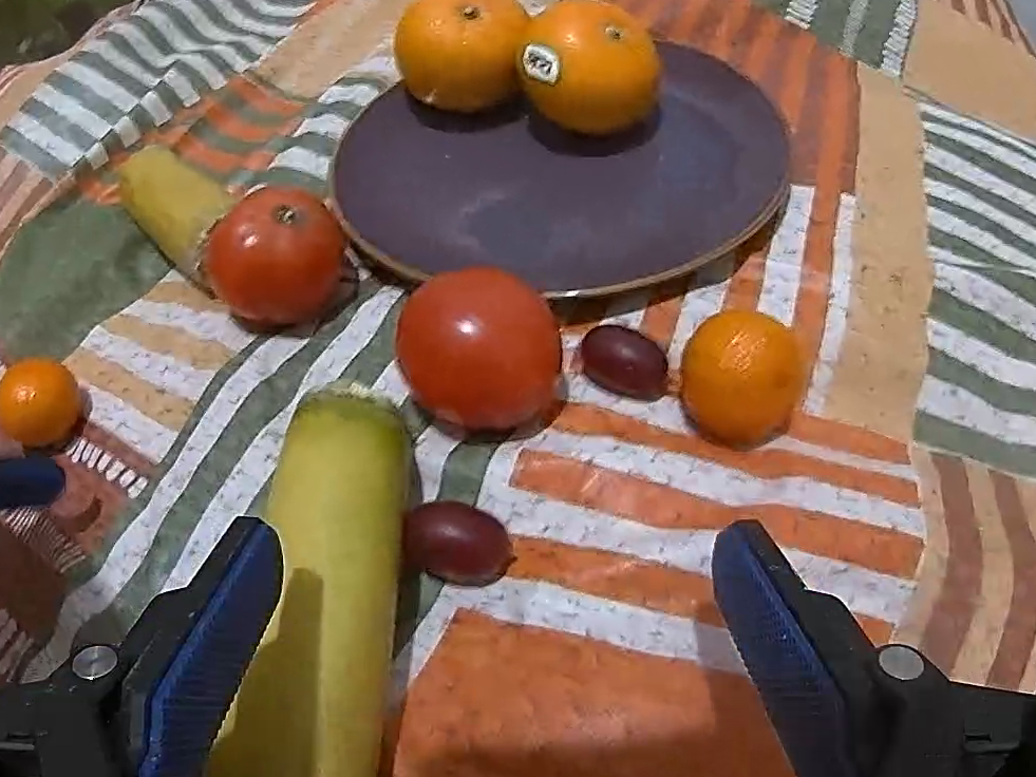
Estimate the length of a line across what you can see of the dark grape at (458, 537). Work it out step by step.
Physical size ≈ 2.2 cm
Endpoints: (458, 501), (458, 585)
Apparent size = 585 − 501 = 84 px
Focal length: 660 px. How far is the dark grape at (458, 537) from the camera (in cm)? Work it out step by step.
Distance from the camera = focal length × physical size ÷ apparent size = 660 × 2.2 ÷ 84 = 17.3 cm
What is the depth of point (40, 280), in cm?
24.6
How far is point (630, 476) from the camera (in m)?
0.173
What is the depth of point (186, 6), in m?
0.383
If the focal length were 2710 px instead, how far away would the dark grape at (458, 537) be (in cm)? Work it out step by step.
Distance from the camera = focal length × physical size ÷ apparent size = 2710 × 2.2 ÷ 84 = 71.0 cm
